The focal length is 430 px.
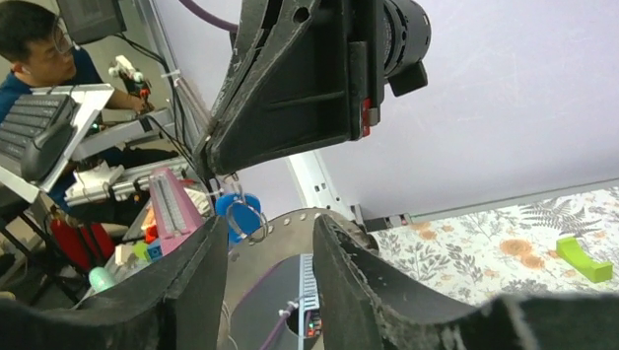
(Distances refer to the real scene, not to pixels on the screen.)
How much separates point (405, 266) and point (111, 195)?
1026 mm

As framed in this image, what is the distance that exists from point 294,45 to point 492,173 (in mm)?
813

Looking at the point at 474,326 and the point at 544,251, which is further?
the point at 544,251

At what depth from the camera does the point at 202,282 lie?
0.322 feet

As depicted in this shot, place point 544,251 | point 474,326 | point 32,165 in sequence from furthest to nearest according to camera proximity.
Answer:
point 544,251
point 32,165
point 474,326

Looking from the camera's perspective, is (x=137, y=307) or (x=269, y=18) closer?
(x=137, y=307)

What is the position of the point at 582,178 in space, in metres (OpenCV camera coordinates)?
(0.552, 0.008, 0.915)

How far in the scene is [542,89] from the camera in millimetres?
833

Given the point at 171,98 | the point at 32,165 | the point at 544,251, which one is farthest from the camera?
the point at 171,98

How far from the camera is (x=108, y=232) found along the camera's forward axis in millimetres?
2273

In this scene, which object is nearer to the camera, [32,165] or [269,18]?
[269,18]

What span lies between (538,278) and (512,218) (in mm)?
161

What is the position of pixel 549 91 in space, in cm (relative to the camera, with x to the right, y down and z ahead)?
(44.7, -15.8, 83.5)

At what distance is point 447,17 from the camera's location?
78.3cm

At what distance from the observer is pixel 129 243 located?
1005mm

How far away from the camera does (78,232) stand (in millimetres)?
2212

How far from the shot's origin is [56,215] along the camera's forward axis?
2.272m

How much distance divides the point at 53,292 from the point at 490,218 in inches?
100.07

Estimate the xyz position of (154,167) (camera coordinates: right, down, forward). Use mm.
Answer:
(-538, -27, 1430)

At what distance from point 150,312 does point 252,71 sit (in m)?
0.141

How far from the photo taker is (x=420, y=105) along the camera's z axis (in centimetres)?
84.4

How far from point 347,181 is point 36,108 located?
0.611 m

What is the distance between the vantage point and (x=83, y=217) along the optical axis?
4.803 ft
